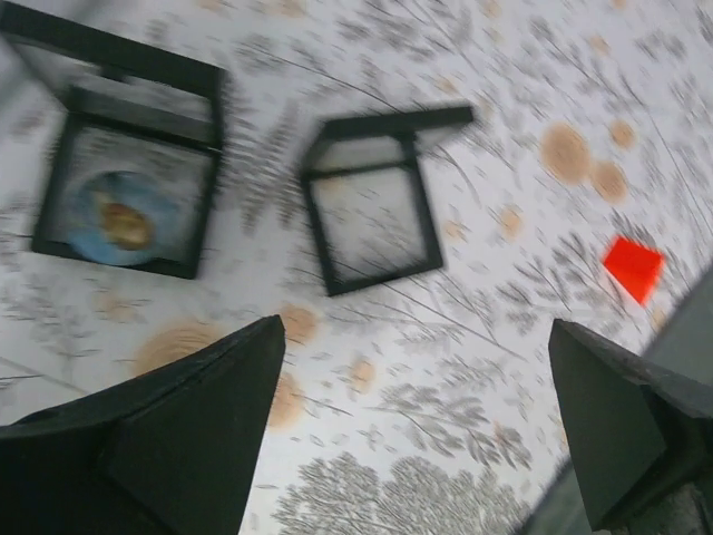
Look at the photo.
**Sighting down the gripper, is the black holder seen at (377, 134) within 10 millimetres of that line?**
No

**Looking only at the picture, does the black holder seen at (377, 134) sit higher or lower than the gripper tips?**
Higher

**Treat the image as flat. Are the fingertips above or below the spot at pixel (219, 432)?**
Above

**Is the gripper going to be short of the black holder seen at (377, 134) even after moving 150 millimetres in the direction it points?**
No

